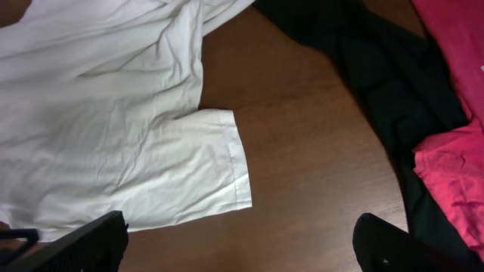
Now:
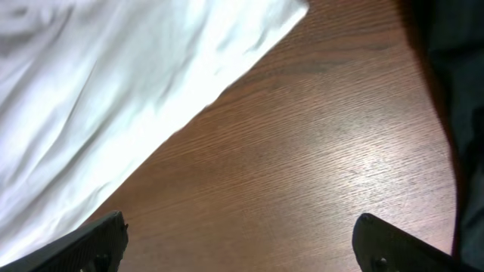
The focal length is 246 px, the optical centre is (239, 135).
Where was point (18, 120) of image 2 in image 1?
[126, 116]
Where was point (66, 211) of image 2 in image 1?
[134, 175]
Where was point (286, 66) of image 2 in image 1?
[275, 94]
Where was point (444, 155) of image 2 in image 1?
[382, 155]
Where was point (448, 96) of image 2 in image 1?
[372, 113]
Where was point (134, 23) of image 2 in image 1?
[198, 70]
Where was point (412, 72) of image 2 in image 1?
[350, 101]
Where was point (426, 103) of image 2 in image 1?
[363, 120]
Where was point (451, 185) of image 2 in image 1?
[393, 178]
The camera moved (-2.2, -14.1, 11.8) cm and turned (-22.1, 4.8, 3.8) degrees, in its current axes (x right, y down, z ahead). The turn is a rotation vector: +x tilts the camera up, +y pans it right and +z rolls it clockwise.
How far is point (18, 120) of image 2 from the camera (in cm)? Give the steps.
Same point in image 1: (126, 116)
Lens distortion: small
Corrected for the turn = (126, 116) rotated by (22.1, -4.8, -3.8) degrees = (81, 19)
Shift in y = 19 - 120 = -101 px
Pixels from centre = 19 - 135 = -116 px
Depth = (focal length * move down - pixels from centre * move ahead) / shift = (246 * (-14.1) - (-116) * 11.8) / (-101) = (-3468.6 - (-1368.8)) / (-101) = -2099.8 / (-101) = 20.8 cm
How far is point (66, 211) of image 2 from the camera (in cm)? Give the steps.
Same point in image 1: (134, 175)
Lens distortion: small
Corrected for the turn = (134, 175) rotated by (22.1, -4.8, -3.8) degrees = (107, 87)
Shift in y = 87 - 211 = -124 px
Pixels from centre = 87 - 135 = -48 px
Depth = (focal length * move down - pixels from centre * move ahead) / shift = (246 * (-14.1) - (-48) * 11.8) / (-124) = (-3468.6 - (-566.4)) / (-124) = -2902.2 / (-124) = 23.4 cm
